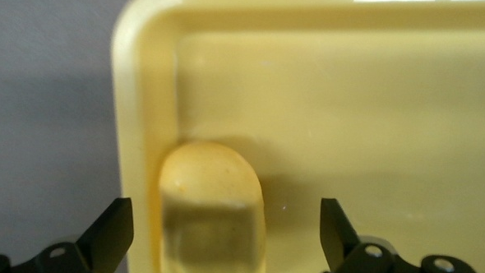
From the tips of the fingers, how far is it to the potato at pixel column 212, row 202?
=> roughly 1.1 centimetres
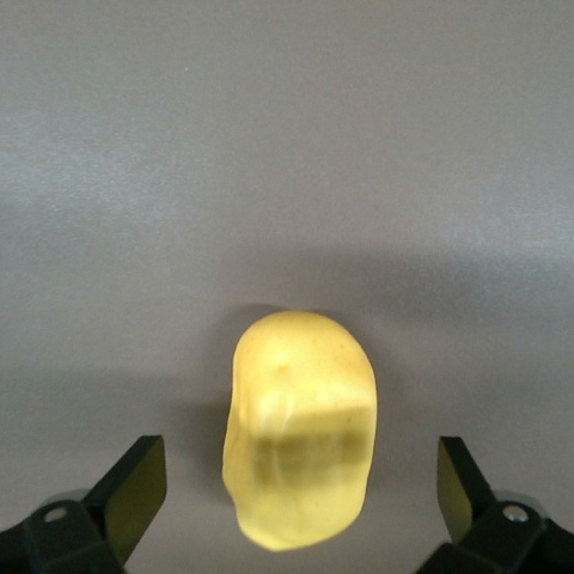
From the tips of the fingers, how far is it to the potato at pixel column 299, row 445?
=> roughly 1.5 centimetres
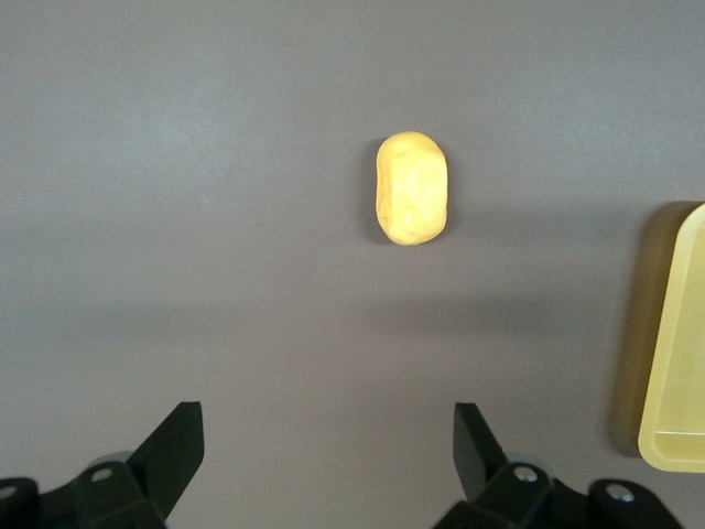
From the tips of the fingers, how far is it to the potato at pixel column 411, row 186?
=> roughly 21.5 centimetres
